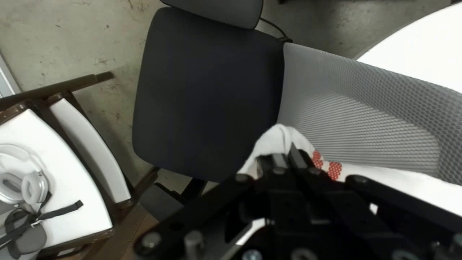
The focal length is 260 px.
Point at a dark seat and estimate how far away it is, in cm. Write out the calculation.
Location: (209, 90)
Endpoints: (139, 80), (276, 118)
Apparent size = sqrt((276 - 139)^2 + (118 - 80)^2) = 142 px
Real size ≈ 44.9 cm
Depth = focal length * real size / apparent size = 260 * 44.9 / 142 = 82.2 cm
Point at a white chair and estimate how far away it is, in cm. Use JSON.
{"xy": [69, 202], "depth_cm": 82.4}
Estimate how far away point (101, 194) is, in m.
0.859
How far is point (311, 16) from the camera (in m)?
1.355
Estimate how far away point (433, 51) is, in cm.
51.3
